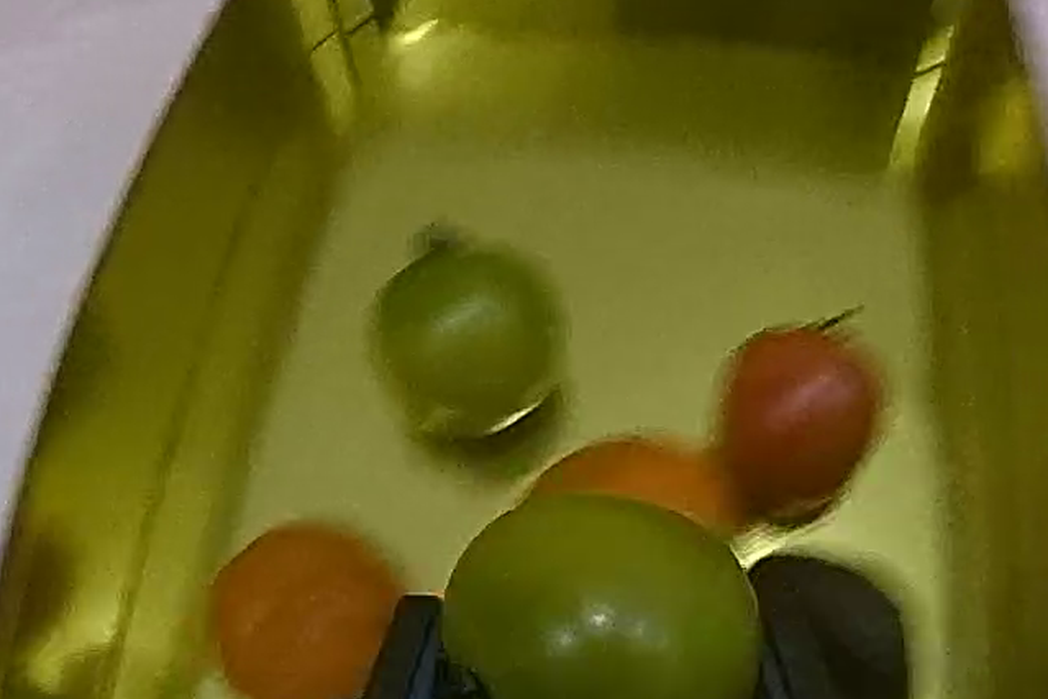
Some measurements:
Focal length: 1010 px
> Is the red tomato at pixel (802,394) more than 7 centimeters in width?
no
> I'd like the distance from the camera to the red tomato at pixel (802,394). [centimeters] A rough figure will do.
18
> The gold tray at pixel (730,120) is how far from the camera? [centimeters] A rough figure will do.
24
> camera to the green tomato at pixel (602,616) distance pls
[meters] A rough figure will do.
0.10
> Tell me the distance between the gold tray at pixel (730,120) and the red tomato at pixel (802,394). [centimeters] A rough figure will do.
9
